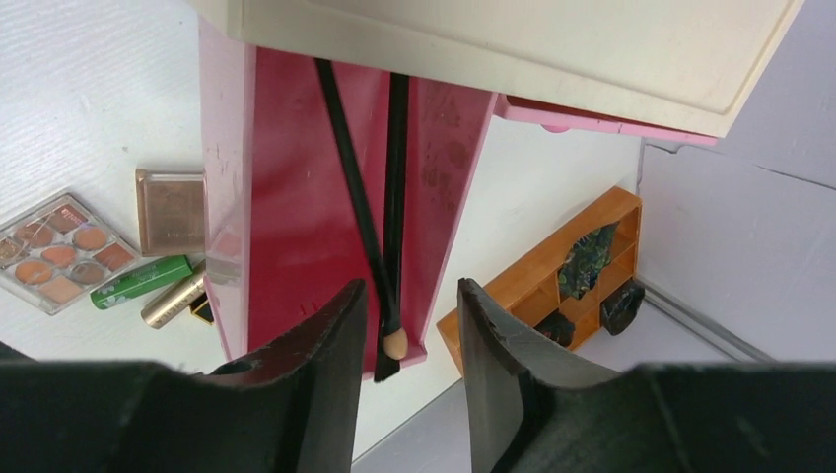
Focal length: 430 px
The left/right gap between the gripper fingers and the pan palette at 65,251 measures 24.1 cm to the left.
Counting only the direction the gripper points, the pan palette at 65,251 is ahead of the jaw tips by 9.6 cm.
